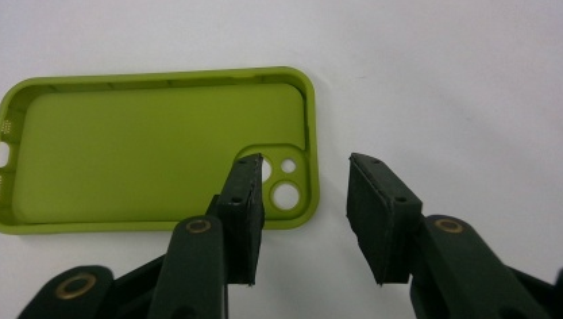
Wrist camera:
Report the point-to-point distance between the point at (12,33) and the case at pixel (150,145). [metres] 0.107 m
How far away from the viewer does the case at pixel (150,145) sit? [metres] 0.146 m
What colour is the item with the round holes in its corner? It is lime or olive green.
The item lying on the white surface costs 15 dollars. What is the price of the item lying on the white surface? It costs 15 dollars.
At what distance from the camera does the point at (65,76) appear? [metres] 0.156 m
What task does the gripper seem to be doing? Reaching to grasp a phone case
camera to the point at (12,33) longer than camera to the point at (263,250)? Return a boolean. True
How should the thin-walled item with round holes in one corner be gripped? Grip it gently by its raised edge so that the thin wall doesn't bend too far.
